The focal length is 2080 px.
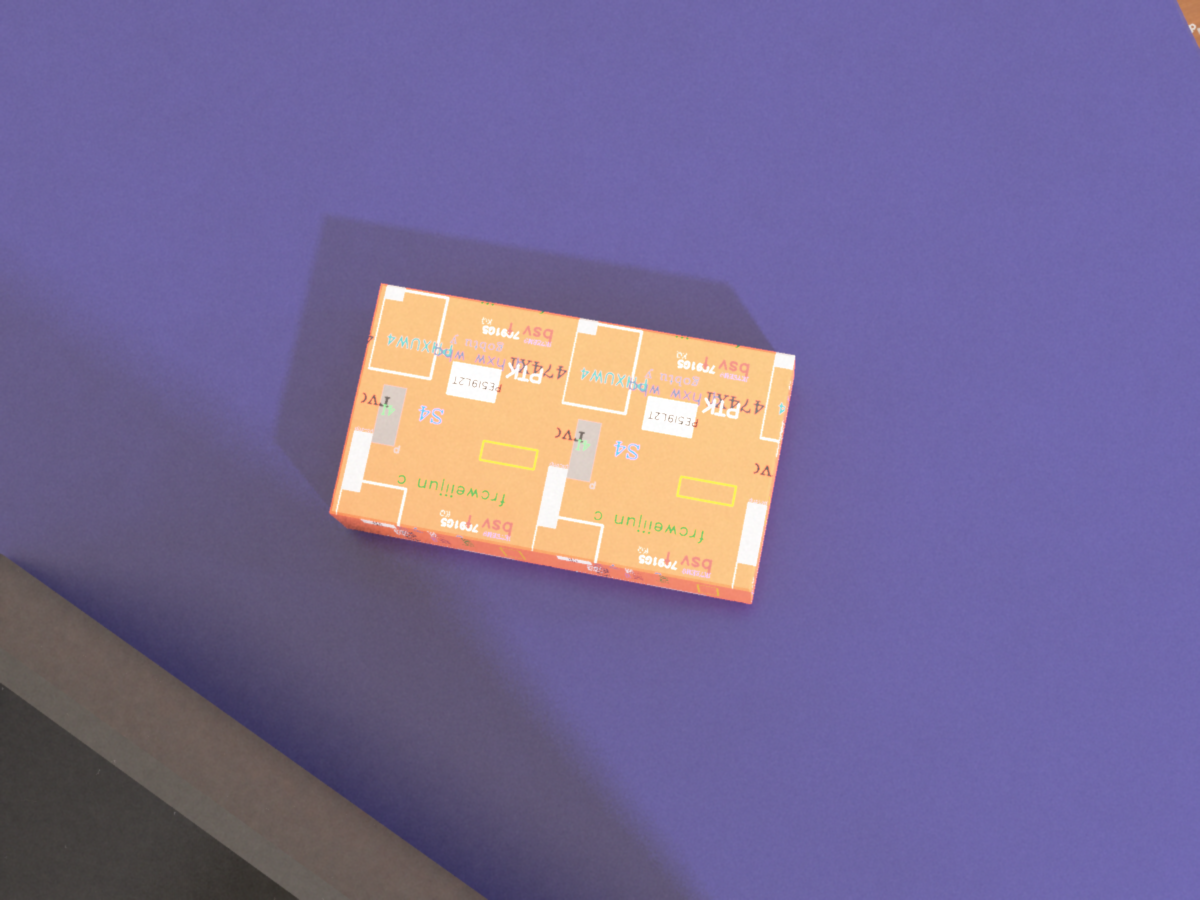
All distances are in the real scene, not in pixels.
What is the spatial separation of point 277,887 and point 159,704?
4.68 inches

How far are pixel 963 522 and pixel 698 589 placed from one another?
9.3 centimetres

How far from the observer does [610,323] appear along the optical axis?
2.266 feet

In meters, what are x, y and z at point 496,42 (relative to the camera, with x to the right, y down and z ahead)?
(-0.037, -0.147, 0.747)

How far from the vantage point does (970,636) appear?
0.691 m

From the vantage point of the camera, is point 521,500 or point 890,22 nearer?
point 521,500

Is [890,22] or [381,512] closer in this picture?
[381,512]

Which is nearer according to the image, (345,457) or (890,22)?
(345,457)

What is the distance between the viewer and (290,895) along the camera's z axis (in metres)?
0.687

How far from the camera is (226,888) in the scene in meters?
0.689

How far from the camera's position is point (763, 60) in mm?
738

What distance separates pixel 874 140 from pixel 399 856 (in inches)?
11.70

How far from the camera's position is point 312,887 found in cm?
47.1

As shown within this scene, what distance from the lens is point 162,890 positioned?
0.690m

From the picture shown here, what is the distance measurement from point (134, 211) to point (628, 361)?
0.194 metres

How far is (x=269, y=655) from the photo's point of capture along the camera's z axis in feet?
2.324

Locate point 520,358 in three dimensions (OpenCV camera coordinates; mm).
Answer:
(-26, -30, 690)
